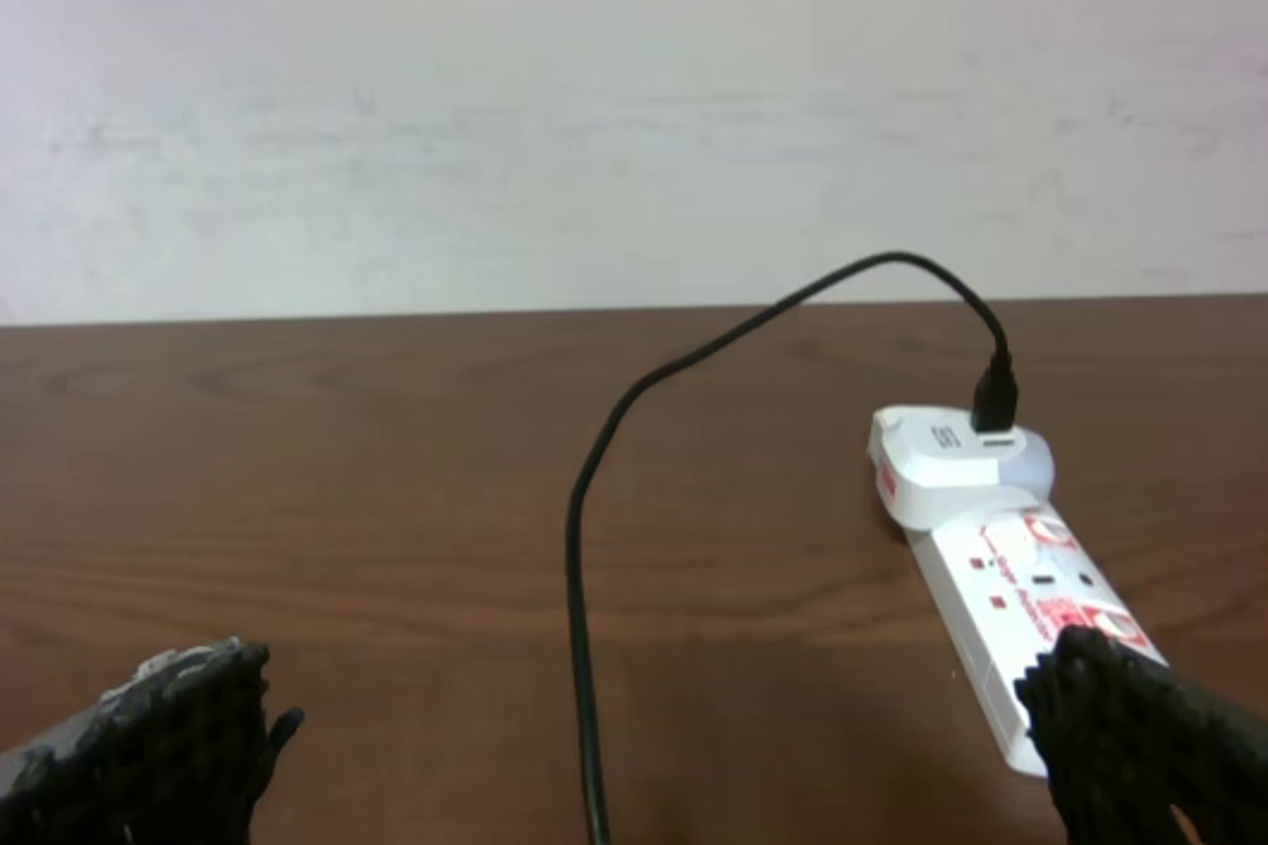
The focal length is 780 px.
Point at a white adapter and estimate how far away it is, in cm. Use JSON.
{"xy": [962, 479], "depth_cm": 32.4}
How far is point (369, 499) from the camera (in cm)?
41.2
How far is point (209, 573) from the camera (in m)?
0.368
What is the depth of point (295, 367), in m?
0.556
